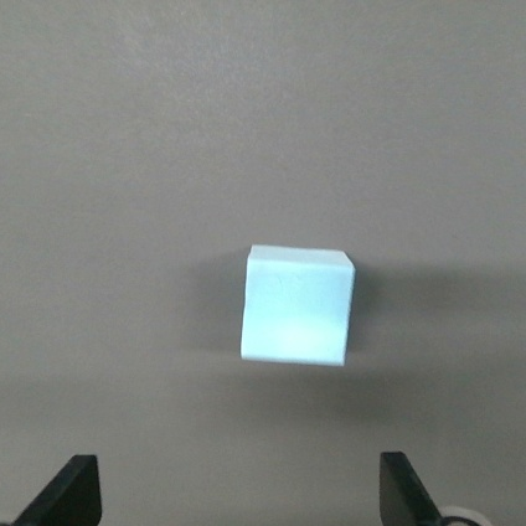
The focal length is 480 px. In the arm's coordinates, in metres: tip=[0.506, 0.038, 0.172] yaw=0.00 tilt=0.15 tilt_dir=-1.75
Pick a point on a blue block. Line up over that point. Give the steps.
Blue block: pixel (299, 288)
Spot straight below the gripper: (263, 331)
Error right in the image ≈ 0.023 m
Error up in the image ≈ 0.046 m
Image right, in the arm's axes = (cos(yaw), sin(yaw)) = (cos(0.00), sin(0.00)) = (1.000, 0.000)
Image up, in the arm's axes = (-sin(yaw), cos(yaw)) = (0.000, 1.000)
Move = error right × image right + error up × image up = 0.023 × (1.000, 0.000) + 0.046 × (0.000, 1.000) = (0.023, 0.046) m
Target = tip + move = (0.506, 0.038) + (0.023, 0.046) = (0.529, 0.084) m
Length of the move = √(0.023² + 0.046²) = 0.051 m
Lined up before the move (within 0.02 m)? 0.051 ≥ 0.02, so no
